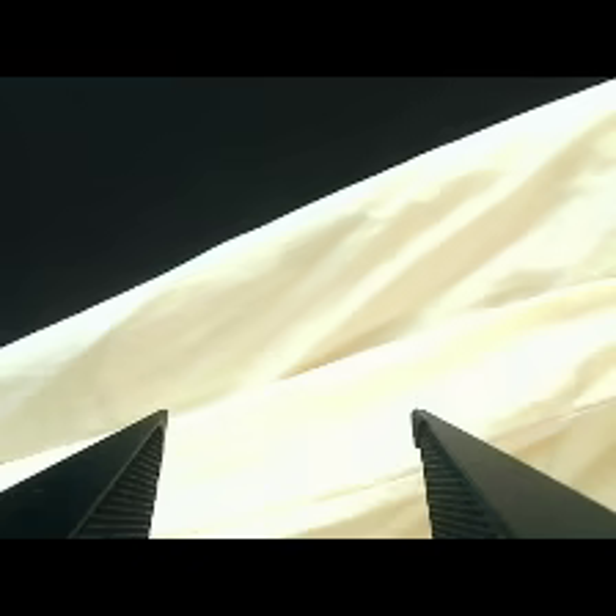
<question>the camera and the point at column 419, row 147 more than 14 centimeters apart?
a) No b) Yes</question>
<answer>b</answer>
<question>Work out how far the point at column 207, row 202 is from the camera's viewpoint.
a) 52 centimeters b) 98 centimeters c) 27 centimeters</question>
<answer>c</answer>
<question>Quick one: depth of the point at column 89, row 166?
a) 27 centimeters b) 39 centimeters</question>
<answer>a</answer>
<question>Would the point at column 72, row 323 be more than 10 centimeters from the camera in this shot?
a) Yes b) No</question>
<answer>a</answer>
